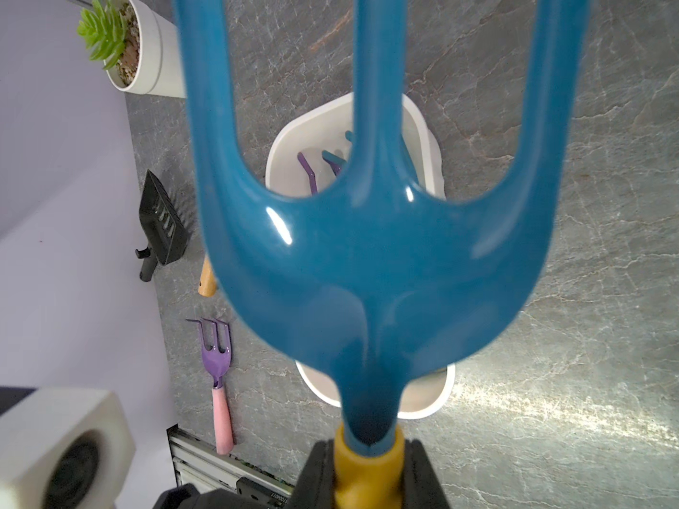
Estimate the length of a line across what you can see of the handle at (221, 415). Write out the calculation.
Actual size ≈ 9.9 cm
Opposite edges: (218, 388), (226, 454)
Size in pixels = √((226 - 218)² + (454 - 388)²) = 66 px
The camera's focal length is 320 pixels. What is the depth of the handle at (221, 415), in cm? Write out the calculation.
Depth = focal length · actual size / size in pixels = 320 · 9.9 / 66 = 48.0 cm
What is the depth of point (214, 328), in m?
0.490
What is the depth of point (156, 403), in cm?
60.1
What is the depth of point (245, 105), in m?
0.389
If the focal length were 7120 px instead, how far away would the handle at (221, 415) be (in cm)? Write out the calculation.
Depth = focal length · actual size / size in pixels = 7120 · 9.9 / 66 = 1068.0 cm
